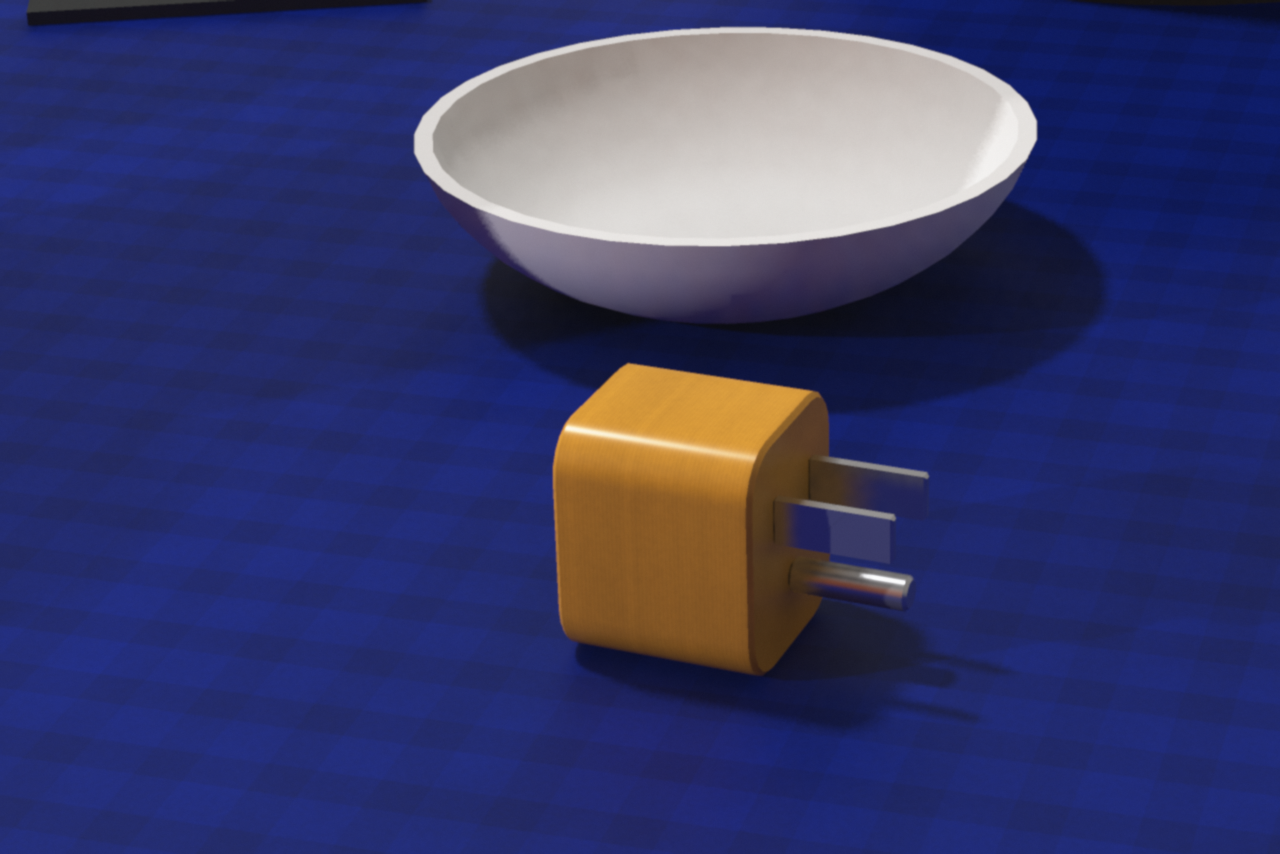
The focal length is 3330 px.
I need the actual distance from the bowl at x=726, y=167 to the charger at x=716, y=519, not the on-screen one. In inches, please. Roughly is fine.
7 inches
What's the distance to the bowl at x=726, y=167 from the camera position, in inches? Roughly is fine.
23 inches
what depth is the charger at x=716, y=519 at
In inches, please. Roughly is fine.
17 inches
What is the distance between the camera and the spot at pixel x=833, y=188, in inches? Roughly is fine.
23 inches
